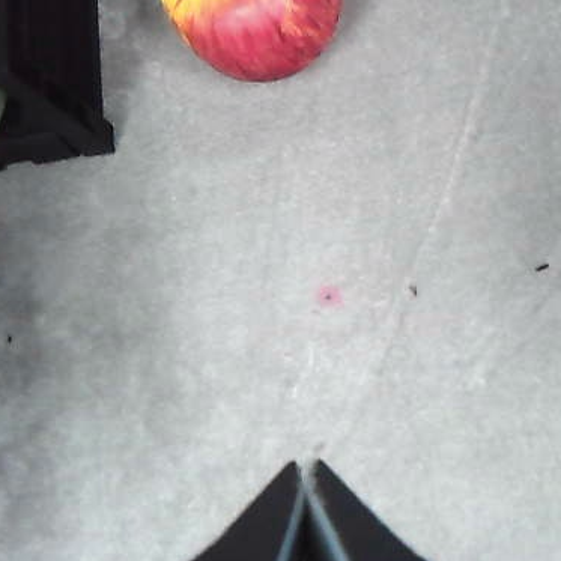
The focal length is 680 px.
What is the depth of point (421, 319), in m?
0.289
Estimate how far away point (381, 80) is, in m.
0.303
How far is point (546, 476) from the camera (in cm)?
27.2
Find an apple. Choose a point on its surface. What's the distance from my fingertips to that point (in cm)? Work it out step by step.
Where the fingertips would meet: at (307, 477), depth ≈ 13.4 cm
Apple: at (253, 23), depth ≈ 25.8 cm
Forward = object depth − fingertip depth = 25.8 − 13.4 = 12.4 cm
Right of the fingertips ≈ -2.1 cm
Down from the fingertips ≈ -14.9 cm
Distance = √(forward² + right² + down²) = √(12.4² + (-2.1)² + (-14.9)²) = 19.5 cm
